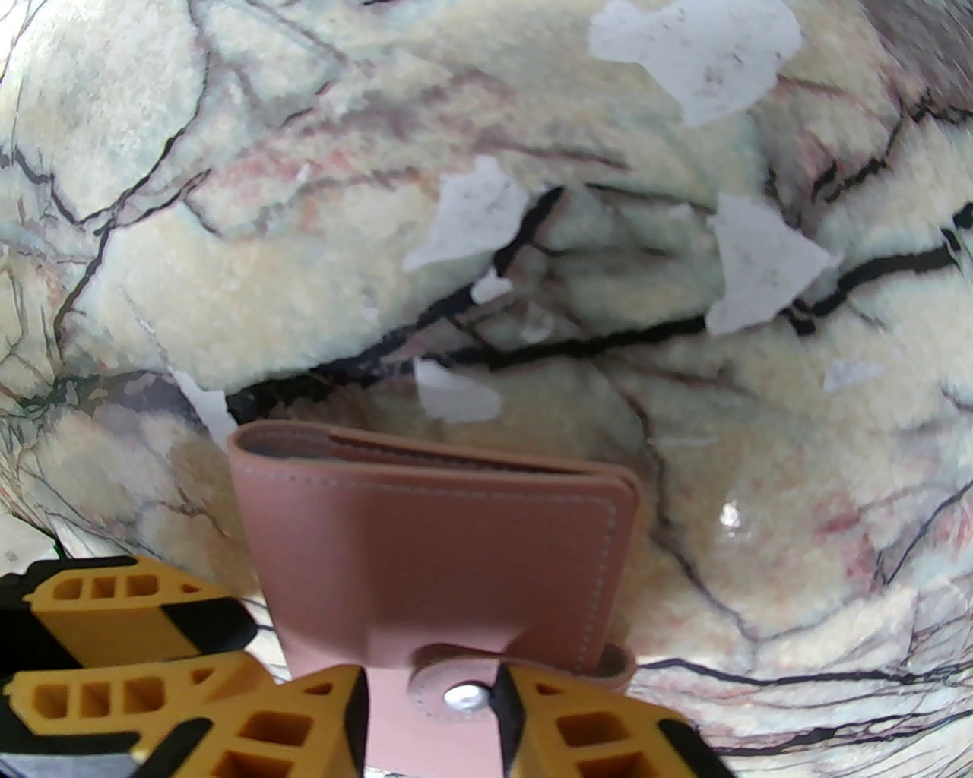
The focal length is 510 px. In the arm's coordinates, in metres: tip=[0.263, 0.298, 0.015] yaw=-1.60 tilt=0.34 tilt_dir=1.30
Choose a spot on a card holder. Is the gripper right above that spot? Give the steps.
Card holder: pixel (410, 560)
Going straight down, the gripper lands at: (450, 646)
Error right in the picture ~ -0.008 m
Error up in the picture ~ 0.023 m
Picture right, in the arm's axes = (cos(yaw), sin(yaw)) = (cos(-1.60), sin(-1.60)) = (-0.029, -1.000)
Picture up, in the arm's axes = (-sin(yaw), cos(yaw)) = (1.000, -0.029)
Move = error right * picture right + error up * picture up = -0.008 * (-0.029, -1.000) + 0.023 * (1.000, -0.029) = (0.023, 0.007) m
Goal = tip + move = (0.263, 0.298) + (0.023, 0.007) = (0.286, 0.305) m
Length of the move = sqrt(0.023**2 + 0.007**2) = 0.024 m
Lined up (within 0.02 m)? 0.024 >= 0.02, so no
